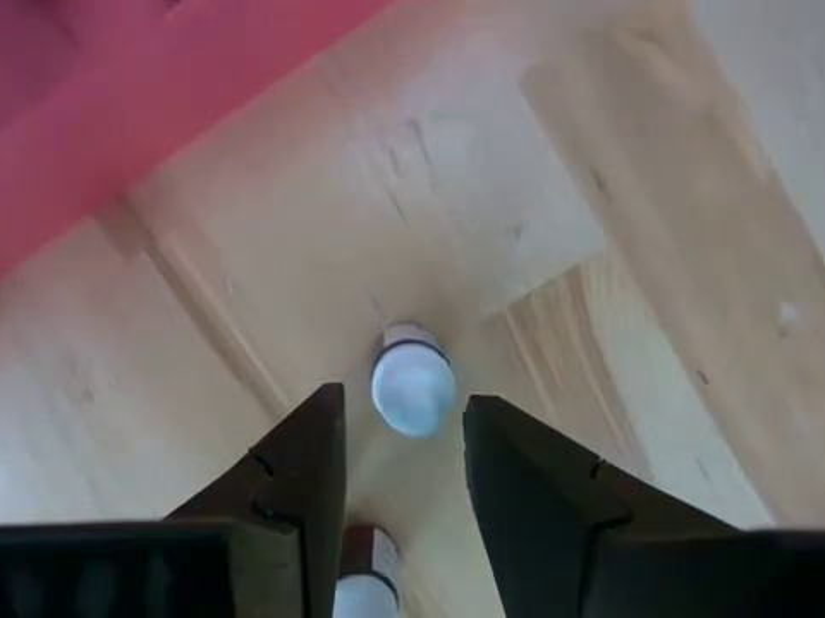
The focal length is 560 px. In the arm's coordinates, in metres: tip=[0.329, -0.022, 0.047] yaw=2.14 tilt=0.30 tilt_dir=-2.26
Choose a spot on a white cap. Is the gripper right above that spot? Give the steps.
White cap: pixel (411, 376)
Going straight down, the gripper lands at: (411, 410)
Gap right in the image ≈ -0.001 m
Gap up in the image ≈ 0.006 m
Image right, in the arm's axes = (cos(yaw), sin(yaw)) = (cos(2.14), sin(2.14)) = (-0.539, 0.842)
Image up, in the arm's axes = (-sin(yaw), cos(yaw)) = (-0.842, -0.539)
Move = gap right · image right + gap up · image up = -0.001 · (-0.539, 0.842) + 0.006 · (-0.842, -0.539) = (-0.005, -0.004) m
Goal = tip + move = (0.329, -0.022) + (-0.005, -0.004) = (0.324, -0.026) m
Distance to move = √((-0.005)² + (-0.004)²) = 0.006 m
Lined up (within 0.02 m)? 0.006 < 0.02, so yes
